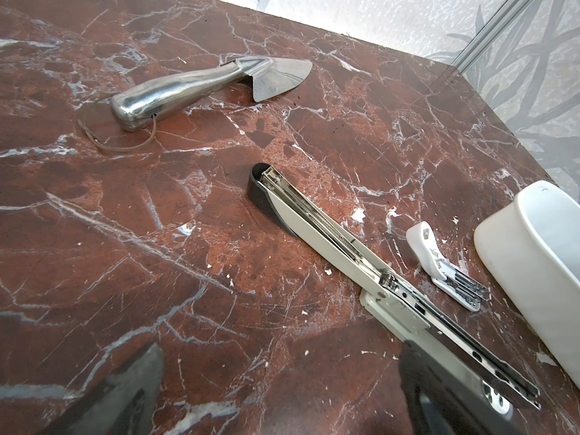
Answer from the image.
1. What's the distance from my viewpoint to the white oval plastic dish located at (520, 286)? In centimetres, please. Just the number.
27.2
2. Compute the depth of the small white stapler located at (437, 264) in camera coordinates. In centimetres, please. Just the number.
24.6
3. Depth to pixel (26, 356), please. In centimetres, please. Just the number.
12.1
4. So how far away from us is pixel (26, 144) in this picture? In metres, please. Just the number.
0.168
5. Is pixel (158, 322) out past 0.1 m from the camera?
Yes
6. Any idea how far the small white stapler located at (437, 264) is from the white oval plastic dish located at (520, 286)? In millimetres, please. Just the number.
108
